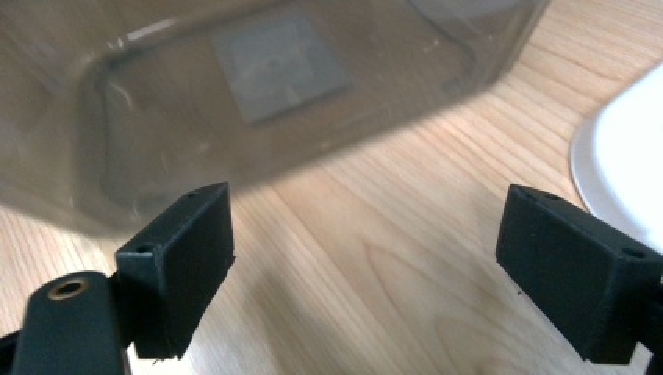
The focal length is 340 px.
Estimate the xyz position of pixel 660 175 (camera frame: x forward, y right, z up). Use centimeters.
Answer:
(10.5, 10.2, 0.4)

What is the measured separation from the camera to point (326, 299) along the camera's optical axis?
107 millimetres

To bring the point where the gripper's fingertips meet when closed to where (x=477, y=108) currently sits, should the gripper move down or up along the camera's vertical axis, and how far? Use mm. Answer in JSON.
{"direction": "up", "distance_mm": 39}

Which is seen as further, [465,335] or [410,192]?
[410,192]

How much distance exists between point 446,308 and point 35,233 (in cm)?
15.3

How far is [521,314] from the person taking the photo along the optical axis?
9.9 centimetres

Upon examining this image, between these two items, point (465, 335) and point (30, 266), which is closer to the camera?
point (465, 335)

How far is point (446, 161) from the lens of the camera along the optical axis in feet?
0.424

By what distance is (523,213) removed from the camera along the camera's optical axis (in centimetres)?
8.0

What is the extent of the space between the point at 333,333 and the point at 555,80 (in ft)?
0.455

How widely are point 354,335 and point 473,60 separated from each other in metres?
0.130

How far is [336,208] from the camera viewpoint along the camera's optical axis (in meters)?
0.123

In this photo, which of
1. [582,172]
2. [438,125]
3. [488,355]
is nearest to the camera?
[488,355]

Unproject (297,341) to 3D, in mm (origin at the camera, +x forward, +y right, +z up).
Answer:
(102, -10, -46)

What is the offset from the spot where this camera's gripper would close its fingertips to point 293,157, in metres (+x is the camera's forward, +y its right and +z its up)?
(0.025, -0.024, 0.019)

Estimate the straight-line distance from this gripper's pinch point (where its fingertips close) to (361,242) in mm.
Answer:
13

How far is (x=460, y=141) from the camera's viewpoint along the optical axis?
13.4 centimetres

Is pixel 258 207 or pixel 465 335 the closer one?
pixel 465 335

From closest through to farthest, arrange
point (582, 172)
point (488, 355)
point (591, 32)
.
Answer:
1. point (488, 355)
2. point (582, 172)
3. point (591, 32)

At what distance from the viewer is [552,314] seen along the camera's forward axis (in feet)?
0.238

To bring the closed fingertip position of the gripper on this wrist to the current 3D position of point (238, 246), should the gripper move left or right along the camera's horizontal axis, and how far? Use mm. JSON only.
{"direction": "left", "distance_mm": 41}

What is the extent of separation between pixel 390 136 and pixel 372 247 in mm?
48

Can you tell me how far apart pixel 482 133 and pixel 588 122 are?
3.7 cm

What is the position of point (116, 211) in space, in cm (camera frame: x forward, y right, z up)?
(12.7, -8.0, -0.9)

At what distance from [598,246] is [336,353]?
0.233ft

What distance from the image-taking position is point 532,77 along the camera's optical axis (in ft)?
0.485

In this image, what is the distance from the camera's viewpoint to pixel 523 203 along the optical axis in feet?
0.261
